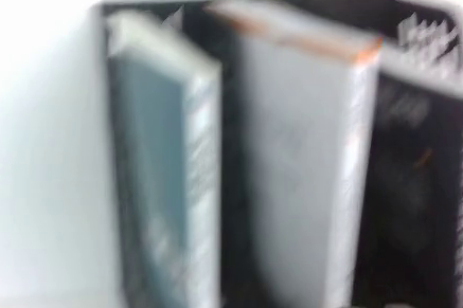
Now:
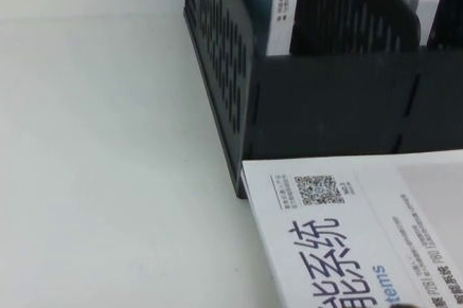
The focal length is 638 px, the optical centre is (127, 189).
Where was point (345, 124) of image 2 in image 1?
out of view
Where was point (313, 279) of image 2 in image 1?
out of view
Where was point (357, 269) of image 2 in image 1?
out of view
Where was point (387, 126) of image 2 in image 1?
out of view
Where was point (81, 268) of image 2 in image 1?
out of view
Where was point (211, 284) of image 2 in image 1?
out of view
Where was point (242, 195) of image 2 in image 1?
out of view
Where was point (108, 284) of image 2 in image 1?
out of view
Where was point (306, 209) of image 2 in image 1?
out of view
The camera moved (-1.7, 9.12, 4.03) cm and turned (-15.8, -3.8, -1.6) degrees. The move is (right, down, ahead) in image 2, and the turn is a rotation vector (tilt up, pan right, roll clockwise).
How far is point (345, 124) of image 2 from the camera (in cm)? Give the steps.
Match in image 1: out of view, so can't triangulate
Depth by eye ≈ 36.5 cm
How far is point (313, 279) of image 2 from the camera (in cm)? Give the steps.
Match in image 1: out of view, so can't triangulate
Depth by eye ≈ 30.6 cm
